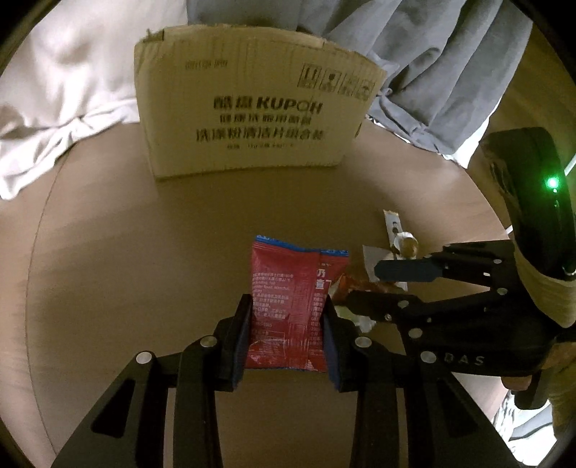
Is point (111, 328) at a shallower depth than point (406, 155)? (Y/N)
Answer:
Y
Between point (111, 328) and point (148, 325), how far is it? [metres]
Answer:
approx. 0.036 m
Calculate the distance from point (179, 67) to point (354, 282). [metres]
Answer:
approx. 0.221 m
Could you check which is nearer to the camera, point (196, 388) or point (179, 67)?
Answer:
point (196, 388)
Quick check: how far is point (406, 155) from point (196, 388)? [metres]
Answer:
approx. 0.475 m
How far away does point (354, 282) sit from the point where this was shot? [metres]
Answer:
approx. 0.178 m
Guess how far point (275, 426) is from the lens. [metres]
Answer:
approx. 0.124 m
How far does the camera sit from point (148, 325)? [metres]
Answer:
approx. 0.139 m
